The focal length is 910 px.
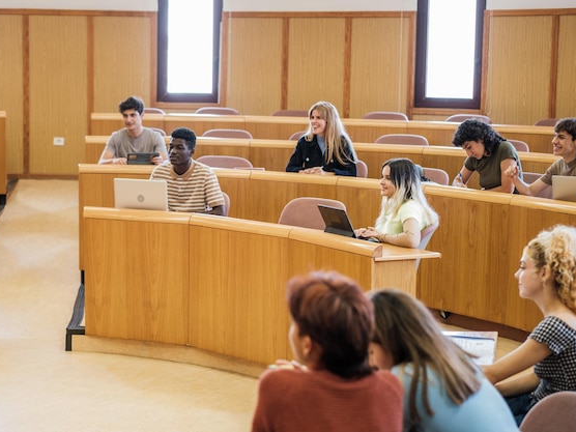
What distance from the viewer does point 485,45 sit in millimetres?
10673

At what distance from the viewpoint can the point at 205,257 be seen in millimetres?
4824

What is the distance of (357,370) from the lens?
74.3 inches

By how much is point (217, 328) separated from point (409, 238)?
3.73 feet

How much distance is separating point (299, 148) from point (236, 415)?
2661 millimetres

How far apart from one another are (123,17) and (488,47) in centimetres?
439

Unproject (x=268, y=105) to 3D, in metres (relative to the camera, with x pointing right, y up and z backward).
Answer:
(-0.24, 1.38, -11.28)

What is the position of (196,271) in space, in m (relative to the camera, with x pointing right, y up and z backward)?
(-0.49, -0.30, -4.87)

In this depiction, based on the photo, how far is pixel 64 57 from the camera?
432 inches

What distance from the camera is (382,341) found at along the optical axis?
6.93 feet

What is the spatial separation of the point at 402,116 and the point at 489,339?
7001 millimetres

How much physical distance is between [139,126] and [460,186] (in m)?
2.65

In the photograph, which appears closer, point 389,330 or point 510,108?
point 389,330

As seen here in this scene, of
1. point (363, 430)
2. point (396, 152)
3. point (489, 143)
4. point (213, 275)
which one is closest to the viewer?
point (363, 430)

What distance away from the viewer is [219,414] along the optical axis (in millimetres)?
4325

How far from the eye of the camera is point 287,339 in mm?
4457

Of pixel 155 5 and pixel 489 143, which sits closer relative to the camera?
pixel 489 143

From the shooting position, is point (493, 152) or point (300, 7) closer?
point (493, 152)

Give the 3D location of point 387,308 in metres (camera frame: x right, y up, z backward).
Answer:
(0.23, -0.21, -2.10)

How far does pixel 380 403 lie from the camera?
190cm

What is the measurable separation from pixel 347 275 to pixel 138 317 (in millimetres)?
1470

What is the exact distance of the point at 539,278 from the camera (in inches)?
113

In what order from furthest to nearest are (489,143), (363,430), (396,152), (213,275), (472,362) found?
(396,152) > (489,143) > (213,275) > (472,362) > (363,430)
